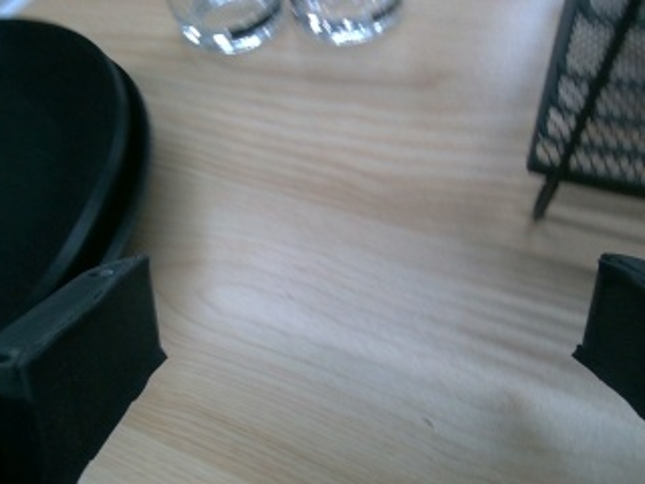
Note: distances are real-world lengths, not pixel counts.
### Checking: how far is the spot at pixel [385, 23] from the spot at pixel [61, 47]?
My estimate is 0.146 meters.

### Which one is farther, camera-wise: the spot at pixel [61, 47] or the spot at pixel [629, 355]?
The spot at pixel [61, 47] sits farther back.

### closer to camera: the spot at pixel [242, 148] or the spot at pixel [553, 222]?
The spot at pixel [553, 222] is nearer the lens.

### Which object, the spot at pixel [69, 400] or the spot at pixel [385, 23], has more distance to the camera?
The spot at pixel [385, 23] is further.

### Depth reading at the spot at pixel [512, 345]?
Looks like 0.127 meters.

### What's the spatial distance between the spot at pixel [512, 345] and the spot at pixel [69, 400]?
Roughly 0.112 meters.

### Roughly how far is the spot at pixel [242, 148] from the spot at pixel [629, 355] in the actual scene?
Close to 0.154 meters.

